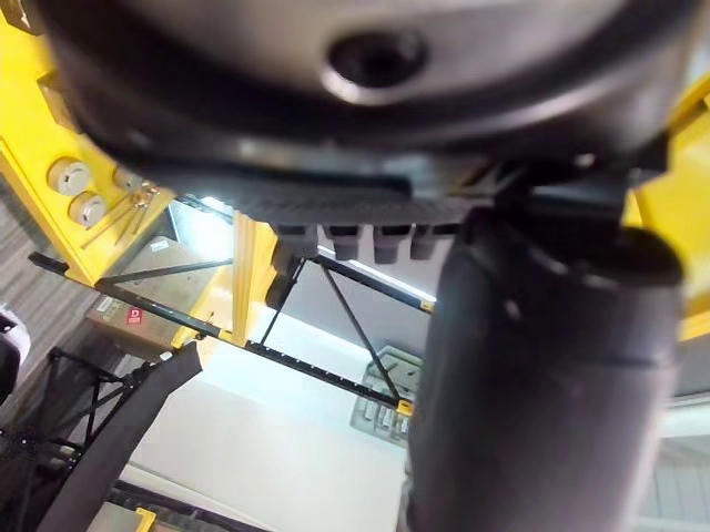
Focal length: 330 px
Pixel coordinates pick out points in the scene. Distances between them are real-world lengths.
measured distance the spot at (83, 306) to the spot at (103, 284):
0.532 m
depth of the spot at (550, 217):
0.051 m
farthest of the spot at (122, 175) and the spot at (596, 401):
the spot at (122, 175)
farther-by the spot at (83, 306) vs the spot at (404, 498):
1.463 m
est. distance the spot at (245, 176) to the spot at (404, 498):
0.076 m
sensor-to-spot at (103, 284) distance:
1.185 m
